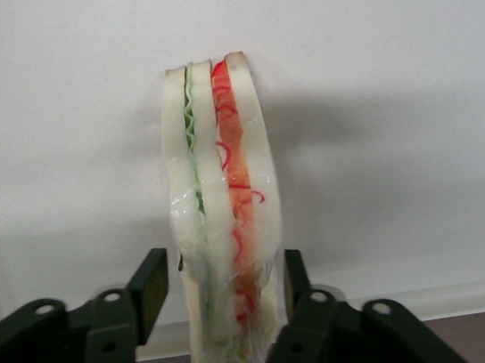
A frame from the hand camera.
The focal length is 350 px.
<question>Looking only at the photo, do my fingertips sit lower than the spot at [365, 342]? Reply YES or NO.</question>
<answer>NO.</answer>
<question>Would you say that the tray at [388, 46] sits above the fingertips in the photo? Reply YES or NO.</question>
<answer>YES.</answer>
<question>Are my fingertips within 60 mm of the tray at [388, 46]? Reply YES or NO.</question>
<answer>NO.</answer>
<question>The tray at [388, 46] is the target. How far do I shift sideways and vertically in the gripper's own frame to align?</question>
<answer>Right by 92 mm; up by 108 mm.</answer>
